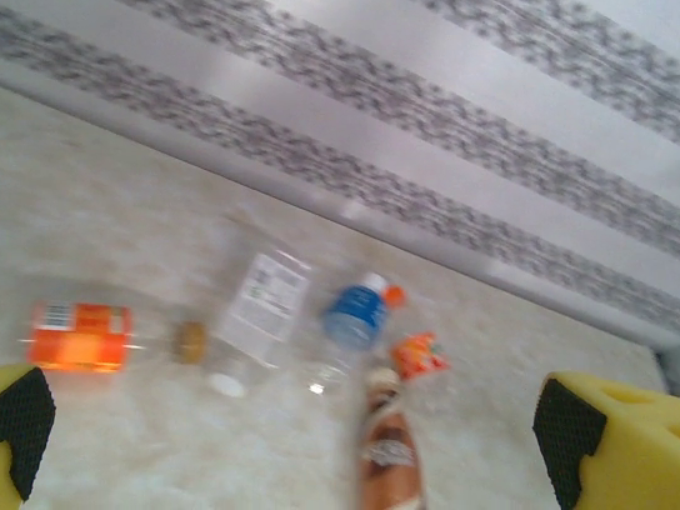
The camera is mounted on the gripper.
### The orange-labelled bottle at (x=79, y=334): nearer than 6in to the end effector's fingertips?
no

